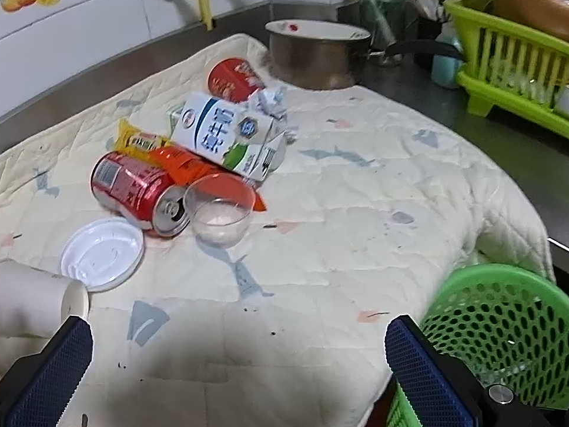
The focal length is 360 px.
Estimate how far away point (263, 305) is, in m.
0.29
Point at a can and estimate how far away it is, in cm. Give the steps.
Pixel: (140, 190)
Opposite edges: (127, 218), (158, 167)
Apparent span = √((158 - 127)² + (218 - 167)²) = 60 px
Real span ≈ 5.9 cm
Distance from the camera = focal length · real span / apparent span = 360 · 5.9 / 60 = 35.4 cm
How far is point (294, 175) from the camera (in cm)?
41.2
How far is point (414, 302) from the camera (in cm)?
27.5
